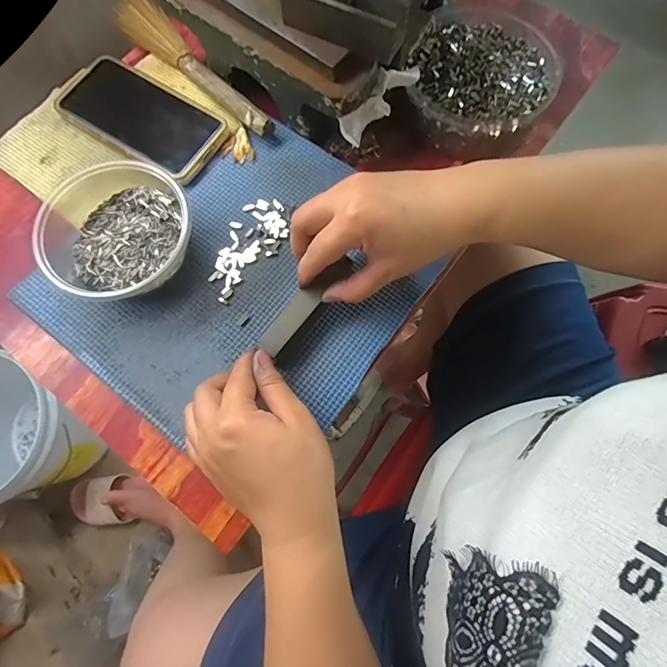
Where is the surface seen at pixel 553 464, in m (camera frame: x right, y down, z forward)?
(0.116, 0.069, 0.212)

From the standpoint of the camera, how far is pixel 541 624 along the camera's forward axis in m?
0.166

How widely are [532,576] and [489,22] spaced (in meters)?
0.462

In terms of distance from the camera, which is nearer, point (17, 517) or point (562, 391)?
point (562, 391)

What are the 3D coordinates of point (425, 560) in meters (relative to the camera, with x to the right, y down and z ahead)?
(0.072, 0.178, 0.316)

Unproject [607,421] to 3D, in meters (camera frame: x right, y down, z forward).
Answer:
(0.135, 0.043, 0.198)

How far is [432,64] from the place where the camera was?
1.183ft

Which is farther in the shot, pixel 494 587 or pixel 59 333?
pixel 59 333

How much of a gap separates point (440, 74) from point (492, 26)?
0.089 m

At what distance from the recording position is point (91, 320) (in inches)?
12.99

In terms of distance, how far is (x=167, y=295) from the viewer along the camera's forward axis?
333 millimetres

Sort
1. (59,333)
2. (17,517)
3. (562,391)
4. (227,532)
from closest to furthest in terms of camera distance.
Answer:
(227,532), (59,333), (562,391), (17,517)

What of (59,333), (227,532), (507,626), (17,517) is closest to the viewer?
(507,626)

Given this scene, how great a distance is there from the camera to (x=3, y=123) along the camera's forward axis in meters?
0.525

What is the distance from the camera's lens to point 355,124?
35.4 cm

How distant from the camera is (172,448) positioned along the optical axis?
0.311 meters

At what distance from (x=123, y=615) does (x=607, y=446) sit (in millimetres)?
913

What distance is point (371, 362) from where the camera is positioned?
32.1 cm

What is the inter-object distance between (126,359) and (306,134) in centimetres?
25.5

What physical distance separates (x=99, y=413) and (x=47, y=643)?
0.720 metres

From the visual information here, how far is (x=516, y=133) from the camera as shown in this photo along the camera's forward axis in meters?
0.351

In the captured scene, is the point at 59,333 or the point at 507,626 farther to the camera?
the point at 59,333

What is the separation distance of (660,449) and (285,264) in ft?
0.887
